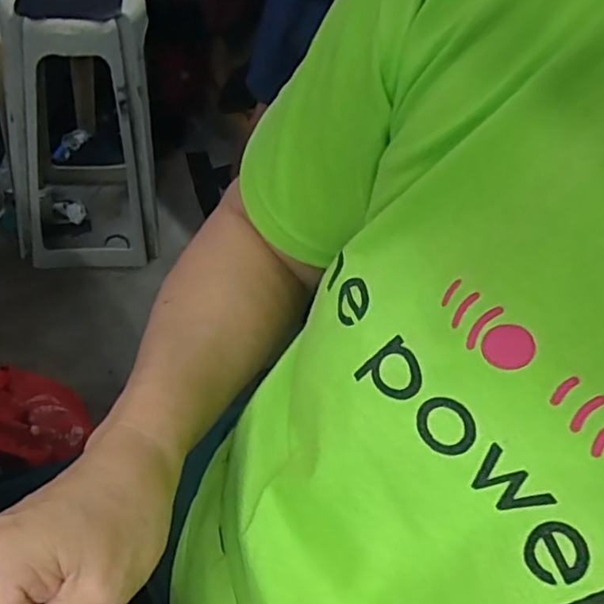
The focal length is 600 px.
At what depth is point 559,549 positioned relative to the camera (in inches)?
7.70

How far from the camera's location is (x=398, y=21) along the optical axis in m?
0.23

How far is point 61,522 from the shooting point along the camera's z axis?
0.659 feet

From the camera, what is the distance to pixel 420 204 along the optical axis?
0.23m

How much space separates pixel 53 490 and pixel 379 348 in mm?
137

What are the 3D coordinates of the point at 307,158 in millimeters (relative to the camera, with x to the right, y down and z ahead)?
(-1, -64, 293)

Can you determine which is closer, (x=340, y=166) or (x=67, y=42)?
(x=340, y=166)

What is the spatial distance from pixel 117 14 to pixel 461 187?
1028mm

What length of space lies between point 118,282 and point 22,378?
0.48m

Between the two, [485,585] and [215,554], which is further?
[215,554]

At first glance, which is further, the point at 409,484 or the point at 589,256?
the point at 409,484

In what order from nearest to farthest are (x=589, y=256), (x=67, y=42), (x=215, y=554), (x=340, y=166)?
(x=589, y=256)
(x=340, y=166)
(x=215, y=554)
(x=67, y=42)

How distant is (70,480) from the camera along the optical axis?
22.0 cm

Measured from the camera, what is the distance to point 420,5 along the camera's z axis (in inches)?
8.87

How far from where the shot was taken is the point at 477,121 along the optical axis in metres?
0.21

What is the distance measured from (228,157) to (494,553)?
5.382 feet

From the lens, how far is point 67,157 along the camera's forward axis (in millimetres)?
1690

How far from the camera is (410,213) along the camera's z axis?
228 millimetres

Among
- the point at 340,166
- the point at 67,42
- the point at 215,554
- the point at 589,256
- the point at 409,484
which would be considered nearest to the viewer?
the point at 589,256

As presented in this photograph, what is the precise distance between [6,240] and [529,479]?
153.5 cm

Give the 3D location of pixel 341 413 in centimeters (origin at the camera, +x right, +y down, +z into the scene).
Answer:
(1.3, 4.4, 23.1)

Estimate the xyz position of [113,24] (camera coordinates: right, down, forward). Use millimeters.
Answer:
(-333, -471, 1046)
